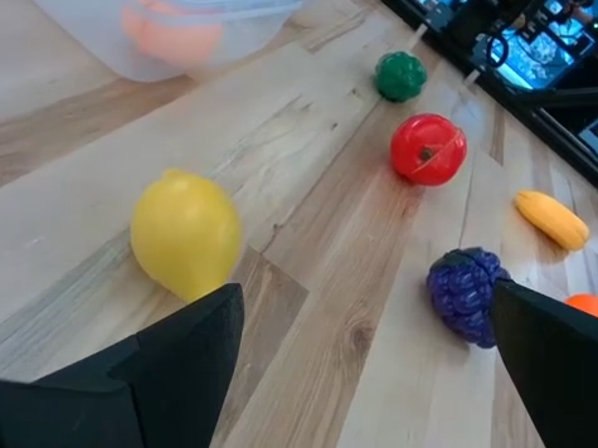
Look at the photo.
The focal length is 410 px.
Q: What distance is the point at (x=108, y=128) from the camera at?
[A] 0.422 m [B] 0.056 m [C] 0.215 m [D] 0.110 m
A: [C] 0.215 m
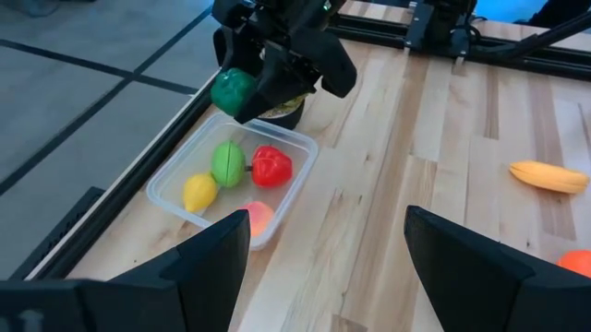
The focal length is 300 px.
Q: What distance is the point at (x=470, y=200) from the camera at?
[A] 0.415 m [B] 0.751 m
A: [A] 0.415 m
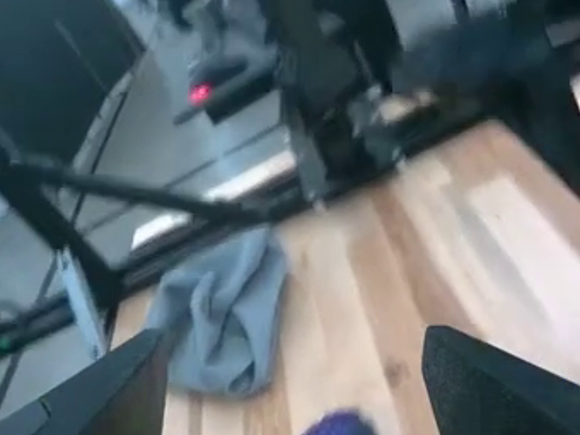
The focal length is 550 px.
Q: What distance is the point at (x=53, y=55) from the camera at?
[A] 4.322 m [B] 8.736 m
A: [A] 4.322 m
